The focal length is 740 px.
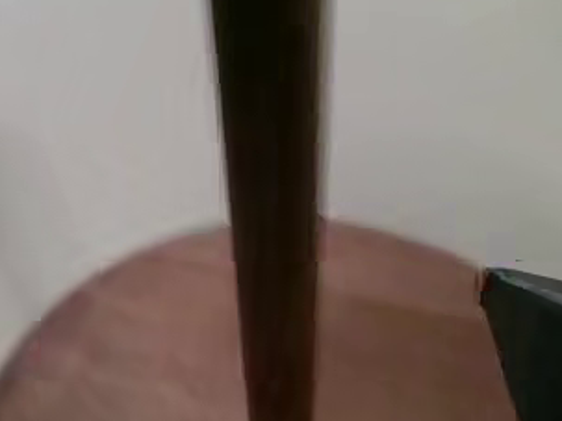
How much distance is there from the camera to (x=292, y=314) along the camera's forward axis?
10.6 cm

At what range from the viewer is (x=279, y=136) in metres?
0.081

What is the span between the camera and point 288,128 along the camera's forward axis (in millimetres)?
81

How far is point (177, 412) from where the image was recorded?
15.3 cm

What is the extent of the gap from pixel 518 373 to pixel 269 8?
5.6 centimetres

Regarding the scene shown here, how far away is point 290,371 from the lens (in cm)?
11.3

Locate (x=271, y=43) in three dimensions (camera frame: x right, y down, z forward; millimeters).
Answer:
(-1, -16, 73)

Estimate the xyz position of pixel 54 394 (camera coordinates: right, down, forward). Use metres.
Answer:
(-0.050, 0.041, 0.157)

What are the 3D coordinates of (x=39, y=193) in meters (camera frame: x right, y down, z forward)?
(-0.084, -0.006, 0.248)

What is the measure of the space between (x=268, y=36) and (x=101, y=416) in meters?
0.108

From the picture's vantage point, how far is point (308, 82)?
0.078 meters

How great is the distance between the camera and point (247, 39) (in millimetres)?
73

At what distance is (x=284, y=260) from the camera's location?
0.319 ft

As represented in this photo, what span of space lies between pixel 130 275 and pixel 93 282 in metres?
0.011

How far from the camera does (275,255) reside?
96 mm

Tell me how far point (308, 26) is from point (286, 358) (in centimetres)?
5.5
